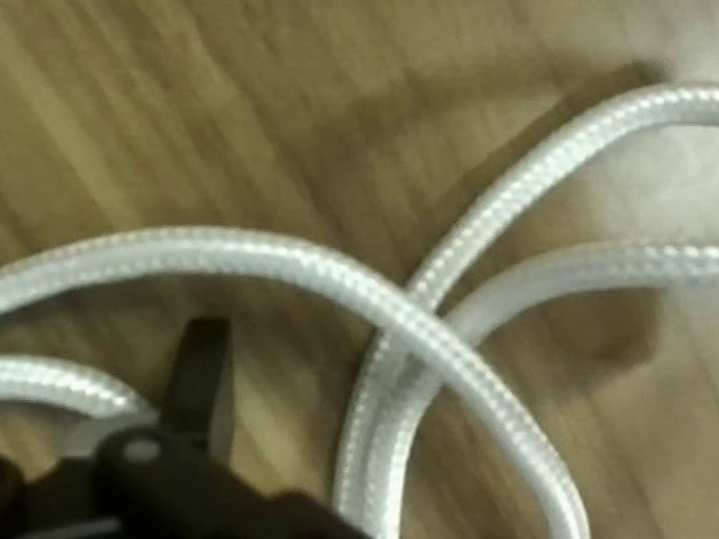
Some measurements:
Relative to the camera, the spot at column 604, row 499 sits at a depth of 7.4 inches.
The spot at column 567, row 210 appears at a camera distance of 6.5 inches.
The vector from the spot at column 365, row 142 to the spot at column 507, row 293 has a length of 1.3 inches.
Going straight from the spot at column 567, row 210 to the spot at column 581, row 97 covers 0.8 inches.
